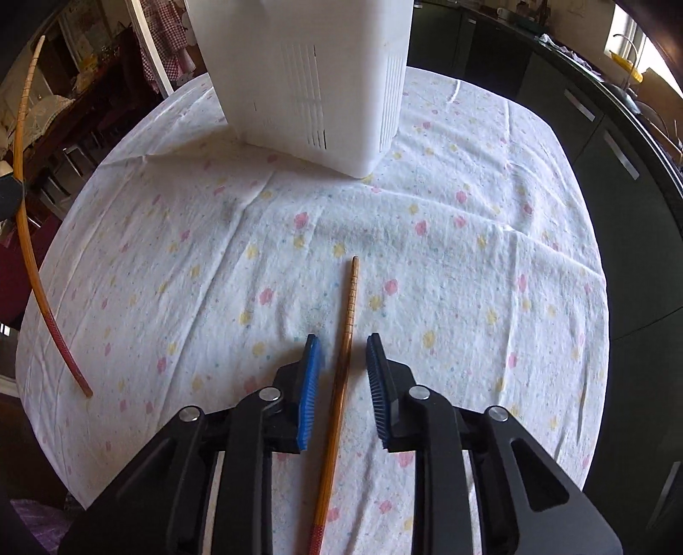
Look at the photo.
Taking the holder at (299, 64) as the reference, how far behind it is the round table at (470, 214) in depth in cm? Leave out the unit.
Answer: 5.4
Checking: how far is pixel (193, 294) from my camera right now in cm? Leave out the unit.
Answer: 14.2
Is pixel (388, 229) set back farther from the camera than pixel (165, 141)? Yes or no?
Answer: no
